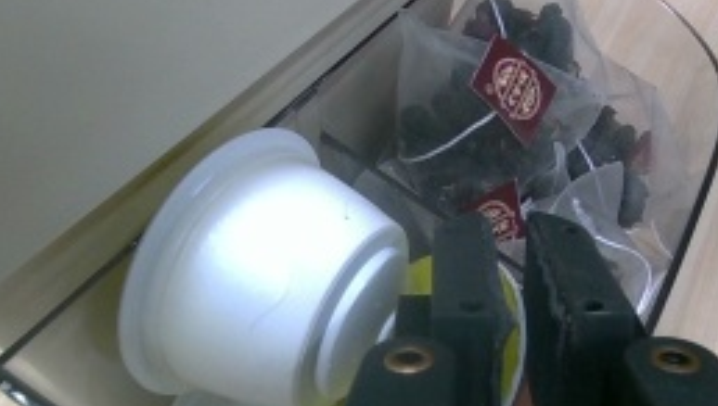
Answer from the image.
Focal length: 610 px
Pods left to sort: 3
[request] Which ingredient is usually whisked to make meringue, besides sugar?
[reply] Egg whites
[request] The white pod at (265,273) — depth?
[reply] The white pod at (265,273) sits about 9.7 cm away.
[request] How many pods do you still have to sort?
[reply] 3 pods
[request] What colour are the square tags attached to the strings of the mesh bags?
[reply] Dark red
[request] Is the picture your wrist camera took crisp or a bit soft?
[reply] It is a bit soft and low in detail, with a bright glare on the white plastic.
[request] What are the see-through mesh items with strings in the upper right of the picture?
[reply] Tea bags
